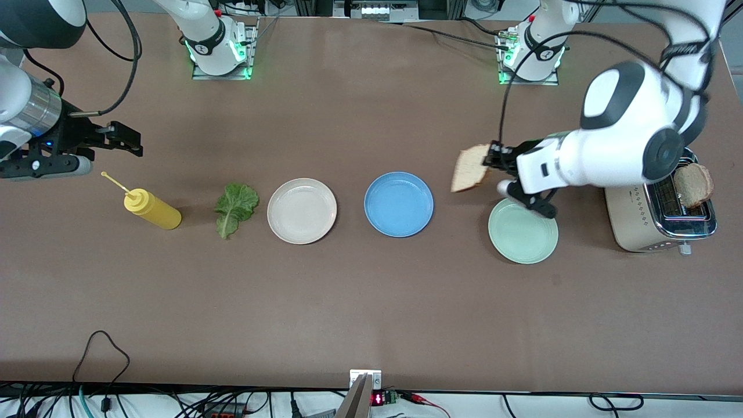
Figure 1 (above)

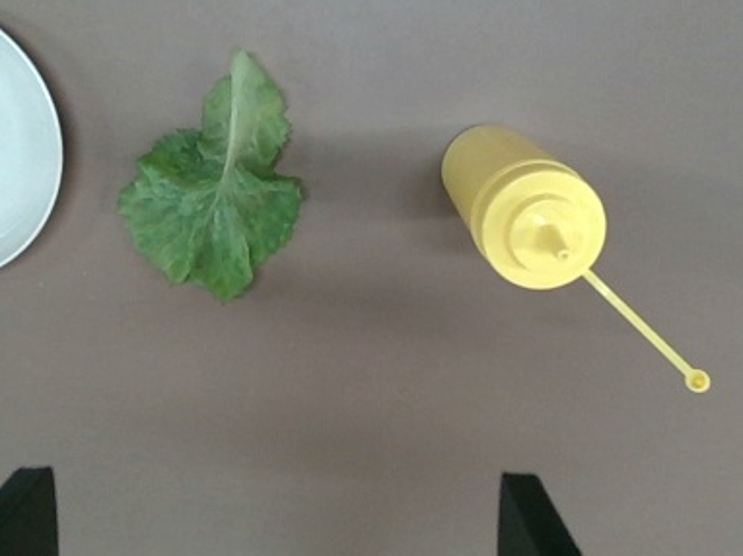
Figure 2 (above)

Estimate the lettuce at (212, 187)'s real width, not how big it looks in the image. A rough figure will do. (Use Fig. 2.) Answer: 140 mm
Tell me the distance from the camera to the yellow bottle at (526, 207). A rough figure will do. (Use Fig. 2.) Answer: 360 mm
